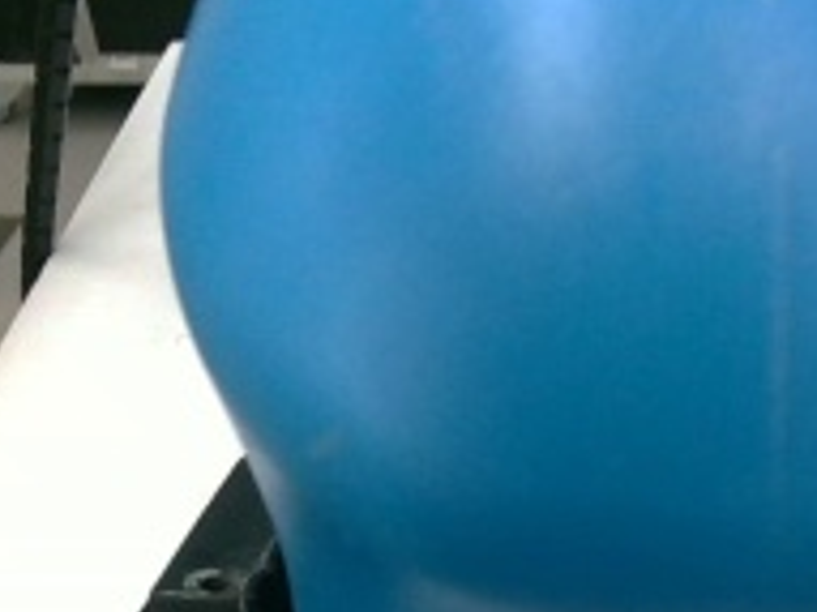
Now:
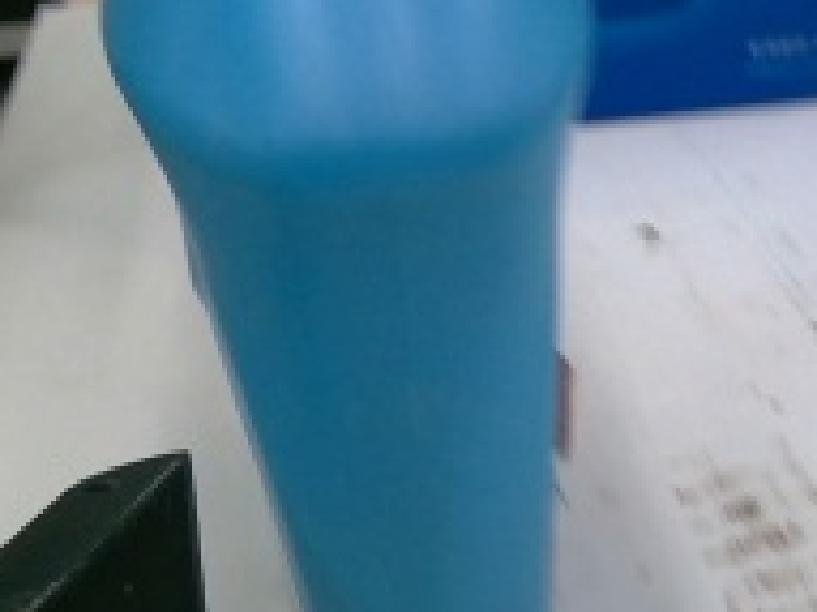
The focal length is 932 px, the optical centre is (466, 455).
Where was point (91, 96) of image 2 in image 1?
hidden
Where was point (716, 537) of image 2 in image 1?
out of view
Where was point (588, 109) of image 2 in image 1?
hidden
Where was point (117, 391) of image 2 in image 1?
[164, 480]
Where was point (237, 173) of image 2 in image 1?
moved
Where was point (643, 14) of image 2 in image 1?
out of view
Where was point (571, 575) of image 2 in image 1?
out of view
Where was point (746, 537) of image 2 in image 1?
out of view
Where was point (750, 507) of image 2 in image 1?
out of view
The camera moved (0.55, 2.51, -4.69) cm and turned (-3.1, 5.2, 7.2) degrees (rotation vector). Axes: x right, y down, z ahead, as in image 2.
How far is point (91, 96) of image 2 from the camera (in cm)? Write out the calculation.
Match in image 1: hidden, so can't triangulate
Depth: about 43.7 cm
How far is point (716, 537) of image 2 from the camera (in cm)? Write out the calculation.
Match in image 1: out of view, so can't triangulate
Depth: about 24.5 cm
